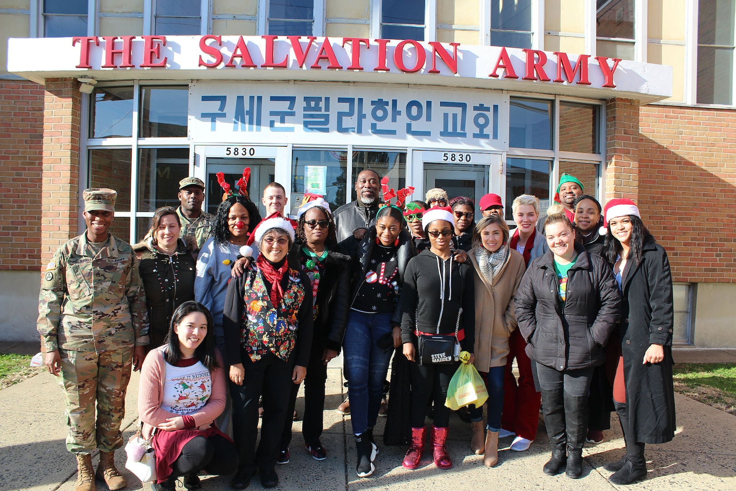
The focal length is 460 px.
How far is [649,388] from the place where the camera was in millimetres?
3062

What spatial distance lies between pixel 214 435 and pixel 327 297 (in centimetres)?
115

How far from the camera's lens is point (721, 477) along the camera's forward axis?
3.21 meters

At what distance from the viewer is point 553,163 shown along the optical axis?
6.47 m

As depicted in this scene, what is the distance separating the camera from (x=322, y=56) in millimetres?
5531

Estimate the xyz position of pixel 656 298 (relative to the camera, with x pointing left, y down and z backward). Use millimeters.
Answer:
(-1897, 351, -3035)

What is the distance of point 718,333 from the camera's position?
23.9 ft

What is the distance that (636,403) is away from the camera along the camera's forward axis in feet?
10.1

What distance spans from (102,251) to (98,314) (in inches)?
16.0

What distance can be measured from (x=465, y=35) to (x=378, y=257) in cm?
469

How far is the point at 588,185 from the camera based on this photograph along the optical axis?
6.61 metres

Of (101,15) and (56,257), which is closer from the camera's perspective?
(56,257)

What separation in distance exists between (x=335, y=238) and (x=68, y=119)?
182 inches

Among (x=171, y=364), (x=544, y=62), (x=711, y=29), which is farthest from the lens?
(x=711, y=29)

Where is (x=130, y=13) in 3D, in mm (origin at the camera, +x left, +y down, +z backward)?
(3377, -3286, -6559)

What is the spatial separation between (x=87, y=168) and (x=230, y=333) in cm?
464

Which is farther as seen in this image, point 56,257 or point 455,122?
point 455,122

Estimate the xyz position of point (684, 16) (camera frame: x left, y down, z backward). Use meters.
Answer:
(-4.99, -3.62, -7.29)

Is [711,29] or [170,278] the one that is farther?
[711,29]

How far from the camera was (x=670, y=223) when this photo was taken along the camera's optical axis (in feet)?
24.1

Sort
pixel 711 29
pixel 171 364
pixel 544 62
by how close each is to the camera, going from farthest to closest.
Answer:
1. pixel 711 29
2. pixel 544 62
3. pixel 171 364

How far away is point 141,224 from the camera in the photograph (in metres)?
6.21

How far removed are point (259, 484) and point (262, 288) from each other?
129 centimetres
